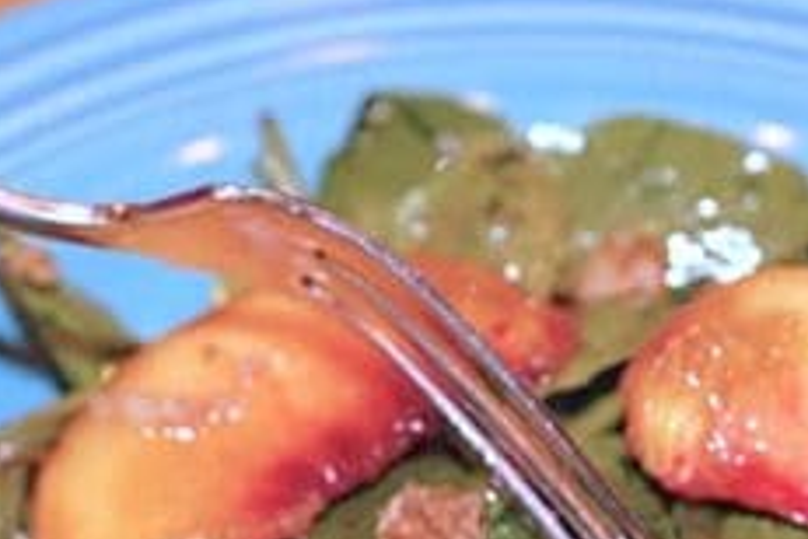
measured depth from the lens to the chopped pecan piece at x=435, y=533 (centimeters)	48.0
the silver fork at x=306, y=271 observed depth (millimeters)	491
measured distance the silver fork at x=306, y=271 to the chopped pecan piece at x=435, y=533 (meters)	0.034
